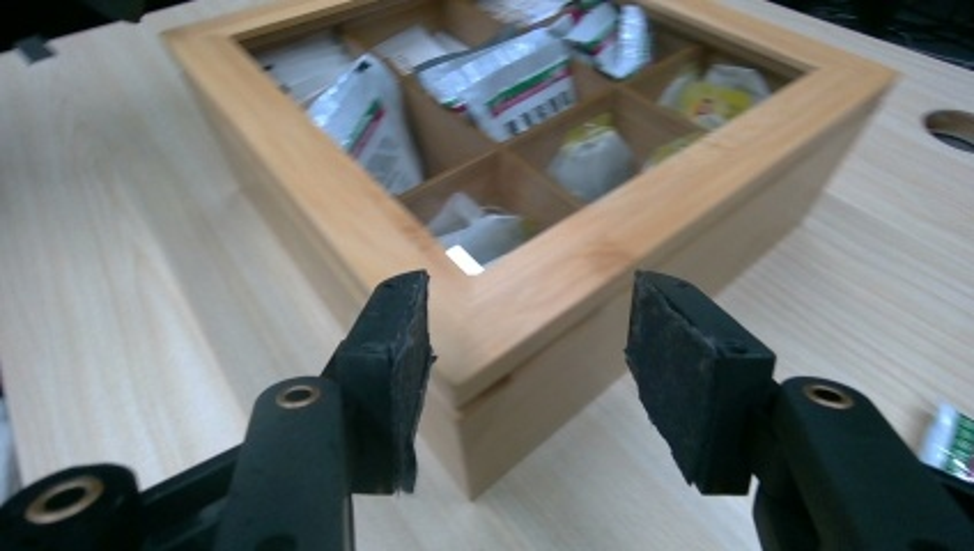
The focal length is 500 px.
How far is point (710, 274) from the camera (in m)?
0.208
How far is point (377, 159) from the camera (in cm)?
20.6
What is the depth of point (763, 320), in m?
0.231
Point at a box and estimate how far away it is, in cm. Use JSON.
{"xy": [529, 320], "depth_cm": 12.4}
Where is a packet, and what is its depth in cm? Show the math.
Location: (357, 111)
Edges: (338, 83), (419, 164)
Size in the image = √((419 − 338)² + (164 − 83)²) = 115 px
True size ≈ 4.8 cm
Depth = focal length × true size / size in the image = 500 × 4.8 / 115 = 20.9 cm
